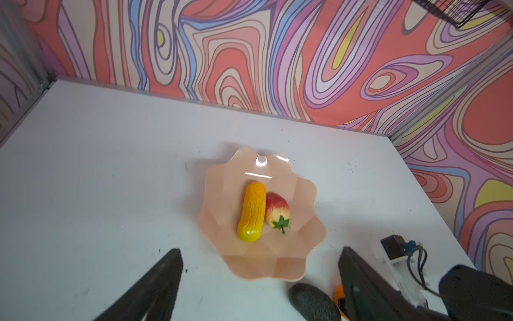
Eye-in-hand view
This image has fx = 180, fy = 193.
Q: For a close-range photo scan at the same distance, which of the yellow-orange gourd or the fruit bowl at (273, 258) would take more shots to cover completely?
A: the fruit bowl
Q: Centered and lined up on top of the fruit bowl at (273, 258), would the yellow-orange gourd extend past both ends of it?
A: no
